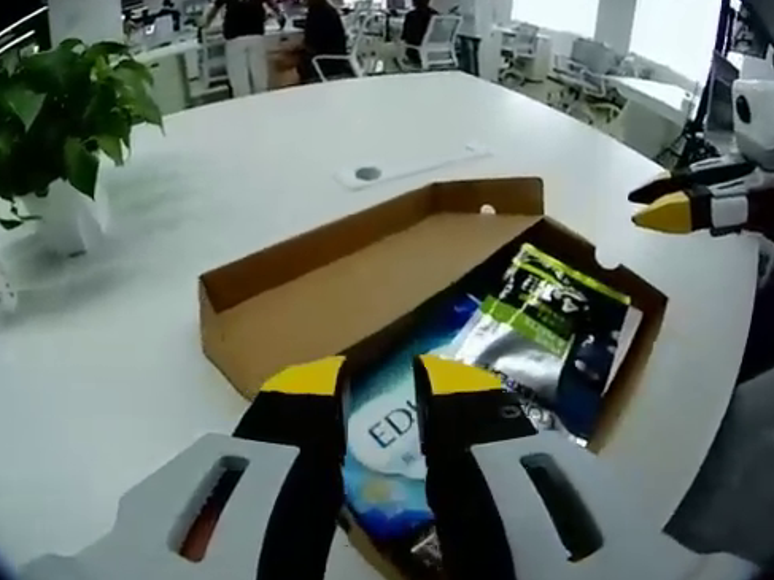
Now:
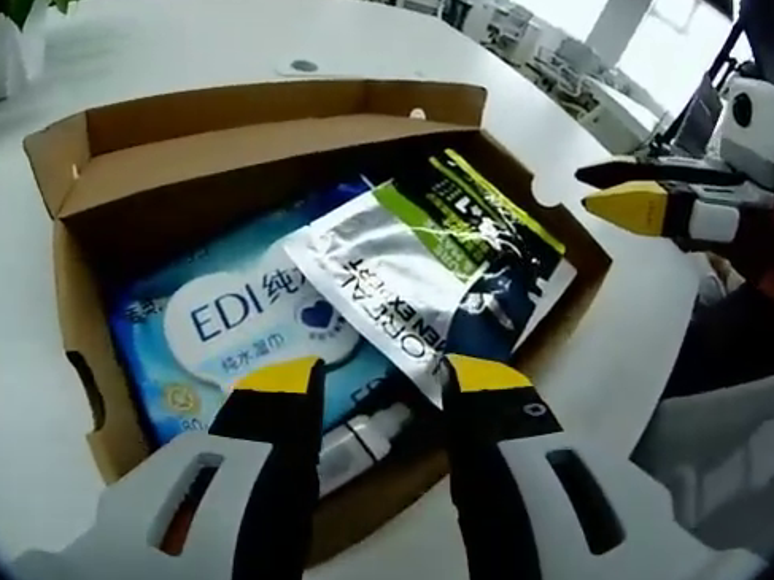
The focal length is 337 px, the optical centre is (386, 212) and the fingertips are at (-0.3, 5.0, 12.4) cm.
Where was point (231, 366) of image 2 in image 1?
[410, 459]
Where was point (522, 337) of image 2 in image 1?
[607, 383]
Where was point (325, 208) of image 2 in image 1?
[452, 331]
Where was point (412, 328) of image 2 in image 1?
[532, 402]
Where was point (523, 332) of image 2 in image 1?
[608, 379]
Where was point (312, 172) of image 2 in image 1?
[433, 305]
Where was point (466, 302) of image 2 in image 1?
[564, 371]
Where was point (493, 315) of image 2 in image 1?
[584, 374]
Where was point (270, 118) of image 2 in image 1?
[363, 243]
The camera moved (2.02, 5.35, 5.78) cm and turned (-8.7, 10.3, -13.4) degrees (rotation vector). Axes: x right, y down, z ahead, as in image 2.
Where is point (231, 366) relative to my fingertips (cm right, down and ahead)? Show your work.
Same point in image 1: (410, 459)
Lens distortion: too large to triangulate
Depth: about 13.0 cm
Right of the camera: about -7.1 cm
Down from the camera: about 7.0 cm
From the fingertips = (right, down, depth) - fingertips = (-7.1, 7.0, 13.0) - (-0.3, 5.0, 12.4) = (-6.8, 2.0, 0.6) cm
Would closing now pinch that exact spot? no
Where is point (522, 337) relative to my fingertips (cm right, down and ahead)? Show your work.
Same point in image 1: (607, 383)
Lens distortion: too large to triangulate
Depth: about 16.3 cm
Right of the camera: about 7.4 cm
Down from the camera: about 6.8 cm
From the fingertips = (right, down, depth) - fingertips = (7.4, 6.8, 16.3) - (-0.3, 5.0, 12.4) = (7.7, 1.8, 3.9) cm
Would closing now pinch that exact spot? no
